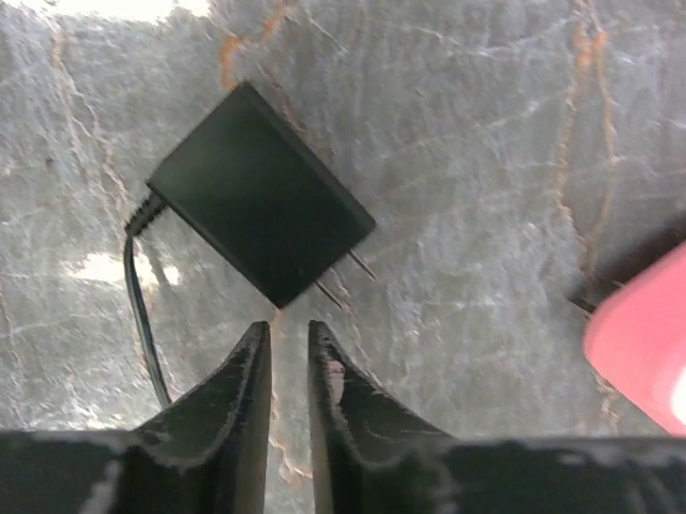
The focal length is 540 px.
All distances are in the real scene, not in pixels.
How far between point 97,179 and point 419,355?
117mm

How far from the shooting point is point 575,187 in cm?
17.4

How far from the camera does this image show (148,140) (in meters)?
0.144

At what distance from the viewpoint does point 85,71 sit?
13.5 centimetres

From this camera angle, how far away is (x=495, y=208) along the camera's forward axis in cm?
17.2

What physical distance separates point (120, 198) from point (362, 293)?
0.079 m

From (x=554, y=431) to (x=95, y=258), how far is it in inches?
6.95

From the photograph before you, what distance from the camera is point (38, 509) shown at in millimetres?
29

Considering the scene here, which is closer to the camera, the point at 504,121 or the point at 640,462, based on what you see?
the point at 640,462

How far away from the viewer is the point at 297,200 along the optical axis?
0.132m

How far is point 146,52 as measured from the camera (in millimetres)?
136

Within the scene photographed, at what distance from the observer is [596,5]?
156mm

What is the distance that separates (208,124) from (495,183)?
9.0cm

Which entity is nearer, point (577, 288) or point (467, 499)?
point (467, 499)

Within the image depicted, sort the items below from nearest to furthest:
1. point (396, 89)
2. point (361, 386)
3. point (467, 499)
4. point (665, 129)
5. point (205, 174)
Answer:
point (467, 499), point (361, 386), point (205, 174), point (396, 89), point (665, 129)

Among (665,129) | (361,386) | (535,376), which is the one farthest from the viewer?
(535,376)

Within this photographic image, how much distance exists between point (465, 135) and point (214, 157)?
76 mm

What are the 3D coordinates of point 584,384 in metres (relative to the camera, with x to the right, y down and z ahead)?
(0.088, 0.047, 0.204)

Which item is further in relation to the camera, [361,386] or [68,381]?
[68,381]

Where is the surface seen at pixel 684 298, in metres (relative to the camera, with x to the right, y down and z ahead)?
(0.091, 0.011, 0.152)

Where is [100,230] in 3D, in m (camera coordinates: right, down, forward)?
(-0.070, -0.008, 0.149)

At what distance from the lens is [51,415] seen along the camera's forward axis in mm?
167

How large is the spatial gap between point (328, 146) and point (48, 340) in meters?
0.104
